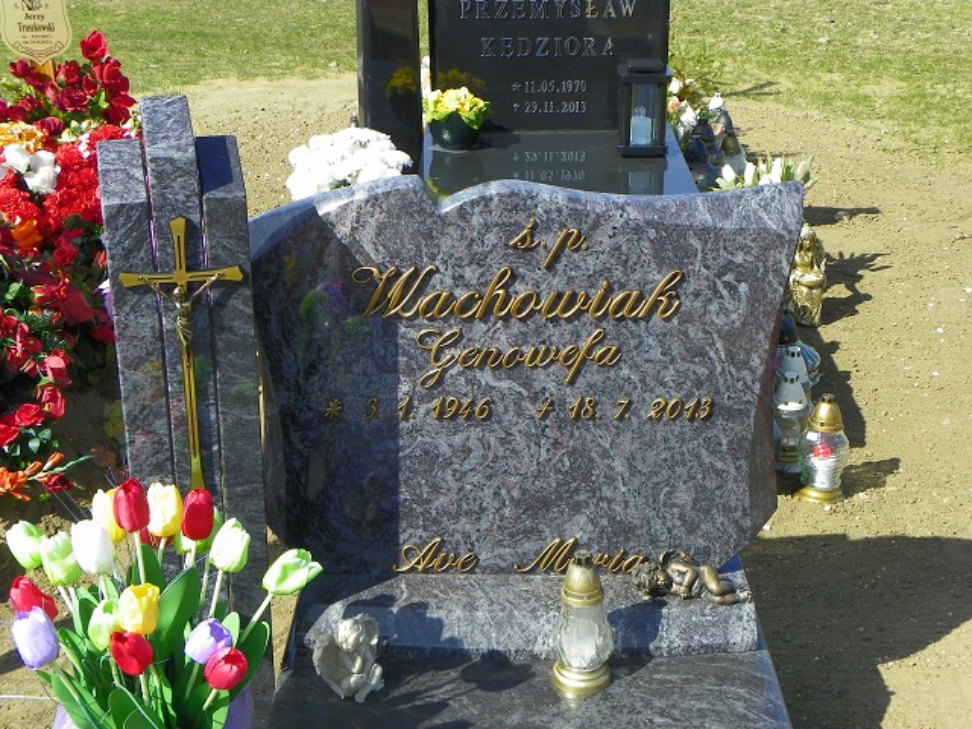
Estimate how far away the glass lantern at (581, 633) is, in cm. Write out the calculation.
Endpoints: (589, 551), (576, 699)
Actual size ~ 20.4 cm
Size in pixels = sqrt((589 - 576)**2 + (699 - 551)**2) = 149 px
Focal length ~ 1510 px
Distance = focal length * actual size / size in pixels = 1510 * 20.4 / 149 = 206.7 cm
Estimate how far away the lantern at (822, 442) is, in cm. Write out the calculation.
Endpoints: (831, 394), (814, 503)
Actual size ~ 23.5 cm
Size in pixels = sqrt((831 - 814)**2 + (503 - 394)**2) = 110 px
Distance = focal length * actual size / size in pixels = 1510 * 23.5 / 110 = 322.6 cm
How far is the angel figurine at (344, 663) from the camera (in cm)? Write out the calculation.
Endpoints: (358, 614), (358, 703)
Actual size ~ 12.4 cm
Size in pixels = 703 - 614 = 89 px
Distance = focal length * actual size / size in pixels = 1510 * 12.4 / 89 = 210.4 cm
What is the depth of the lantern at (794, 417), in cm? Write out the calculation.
Endpoints: (791, 371), (791, 475)
Actual size ~ 23.0 cm
Size in pixels = 475 - 371 = 104 px
Distance = focal length * actual size / size in pixels = 1510 * 23.0 / 104 = 333.9 cm
